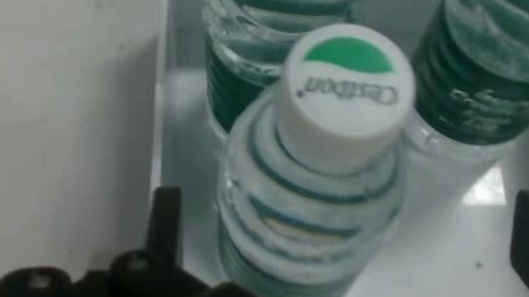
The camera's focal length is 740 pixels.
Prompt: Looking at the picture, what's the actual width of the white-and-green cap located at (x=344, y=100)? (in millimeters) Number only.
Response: 31

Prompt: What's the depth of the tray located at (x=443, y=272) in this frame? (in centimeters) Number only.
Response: 34.6

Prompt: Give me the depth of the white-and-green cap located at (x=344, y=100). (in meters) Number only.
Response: 0.180

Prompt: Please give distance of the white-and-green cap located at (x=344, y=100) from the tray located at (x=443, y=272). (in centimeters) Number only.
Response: 20.0

